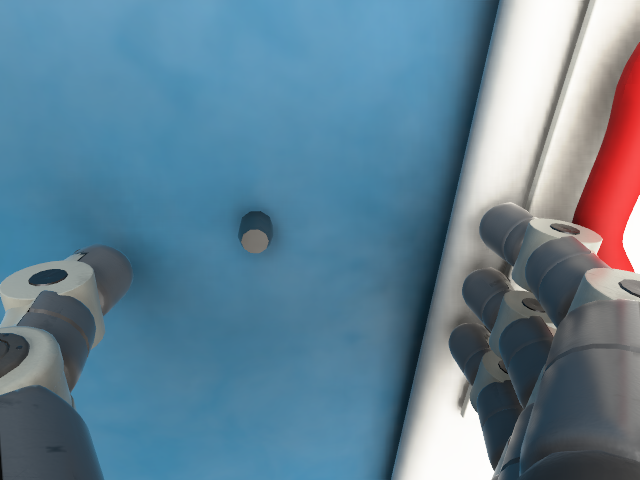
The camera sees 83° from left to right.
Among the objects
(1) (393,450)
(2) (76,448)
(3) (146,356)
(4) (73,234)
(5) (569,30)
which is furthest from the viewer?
(1) (393,450)

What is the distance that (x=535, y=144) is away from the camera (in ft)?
0.475

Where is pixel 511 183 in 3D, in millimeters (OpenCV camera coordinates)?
(80, -24, 151)

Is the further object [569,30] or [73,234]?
[73,234]

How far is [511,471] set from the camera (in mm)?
78

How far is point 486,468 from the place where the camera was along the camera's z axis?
234 mm

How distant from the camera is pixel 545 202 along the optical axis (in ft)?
0.487

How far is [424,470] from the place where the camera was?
0.227 metres

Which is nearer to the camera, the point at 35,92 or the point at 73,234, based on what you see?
the point at 35,92

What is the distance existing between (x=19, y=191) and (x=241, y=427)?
0.587 feet

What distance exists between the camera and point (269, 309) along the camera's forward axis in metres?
0.197

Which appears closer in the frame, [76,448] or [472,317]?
[76,448]

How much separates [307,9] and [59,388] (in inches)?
5.89

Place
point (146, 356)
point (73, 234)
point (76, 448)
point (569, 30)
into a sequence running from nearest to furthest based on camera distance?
point (76, 448), point (569, 30), point (73, 234), point (146, 356)

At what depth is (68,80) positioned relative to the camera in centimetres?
14.1

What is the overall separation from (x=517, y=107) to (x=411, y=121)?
0.140ft

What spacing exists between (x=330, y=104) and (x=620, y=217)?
0.115m

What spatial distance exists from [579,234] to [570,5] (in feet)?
0.261

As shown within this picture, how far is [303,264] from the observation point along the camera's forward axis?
0.188 m

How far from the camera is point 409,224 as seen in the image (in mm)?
186

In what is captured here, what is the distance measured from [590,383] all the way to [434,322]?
0.138 meters

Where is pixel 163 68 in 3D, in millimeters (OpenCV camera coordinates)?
(-62, -68, 143)

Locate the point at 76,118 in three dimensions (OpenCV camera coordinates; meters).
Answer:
(-0.099, -0.049, 0.147)
